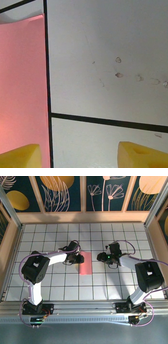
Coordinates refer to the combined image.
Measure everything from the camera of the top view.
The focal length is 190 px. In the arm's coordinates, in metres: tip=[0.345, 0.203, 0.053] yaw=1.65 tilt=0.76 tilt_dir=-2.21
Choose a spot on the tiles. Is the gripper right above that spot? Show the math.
Tiles: pixel (136, 76)
Going straight down, the gripper lands at: (114, 134)
Offset right in the image ≈ 0.016 m
Offset up in the image ≈ 0.038 m
Image right, in the arm's axes = (cos(yaw), sin(yaw)) = (cos(1.65), sin(1.65)) = (-0.079, 0.997)
Image up, in the arm's axes = (-sin(yaw), cos(yaw)) = (-0.997, -0.079)
Move = offset right × image right + offset up × image up = 0.016 × (-0.079, 0.997) + 0.038 × (-0.997, -0.079) = (-0.039, 0.013) m
Goal = tip + move = (0.345, 0.203) + (-0.039, 0.013) = (0.306, 0.216) m
Distance to move = √((-0.039)² + 0.013²) = 0.041 m
Lined up (within 0.02 m)? 0.041 ≥ 0.02, so no
